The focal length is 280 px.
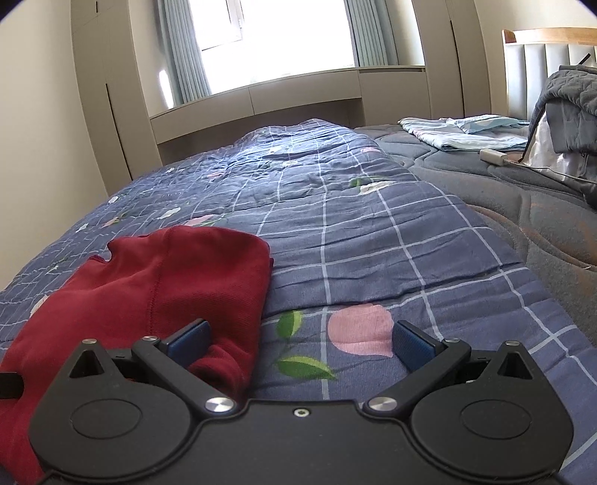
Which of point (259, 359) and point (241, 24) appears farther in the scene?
point (241, 24)

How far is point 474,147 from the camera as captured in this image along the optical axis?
589mm

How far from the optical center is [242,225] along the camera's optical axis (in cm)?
31.6

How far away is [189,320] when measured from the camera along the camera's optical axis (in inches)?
5.46

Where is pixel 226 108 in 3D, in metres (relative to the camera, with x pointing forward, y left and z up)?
(1.524, 0.477, 0.933)

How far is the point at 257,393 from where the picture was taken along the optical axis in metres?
0.124

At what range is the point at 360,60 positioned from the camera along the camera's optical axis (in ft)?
5.629

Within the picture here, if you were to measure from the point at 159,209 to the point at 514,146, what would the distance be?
3.030ft

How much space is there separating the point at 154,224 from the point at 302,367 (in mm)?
418

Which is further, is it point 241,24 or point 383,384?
point 241,24

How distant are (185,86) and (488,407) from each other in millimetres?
2378

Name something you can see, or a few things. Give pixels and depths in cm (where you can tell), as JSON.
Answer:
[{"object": "garment", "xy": [149, 284], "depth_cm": 18.0}, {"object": "grey quilted jacket", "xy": [571, 108]}, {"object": "quilt", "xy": [355, 231], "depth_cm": 25.6}, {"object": "folded light blue cloth", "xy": [463, 131]}, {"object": "white charger", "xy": [493, 156], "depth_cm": 48.6}]

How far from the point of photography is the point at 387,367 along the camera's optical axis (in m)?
0.128

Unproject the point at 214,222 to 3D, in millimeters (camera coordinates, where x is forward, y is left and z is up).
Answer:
(341, 112, 43)

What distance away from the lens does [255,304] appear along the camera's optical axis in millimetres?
168

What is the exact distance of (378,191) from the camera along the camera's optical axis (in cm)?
32.8

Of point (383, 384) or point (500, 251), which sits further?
point (500, 251)

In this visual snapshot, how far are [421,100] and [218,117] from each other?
51.83 inches
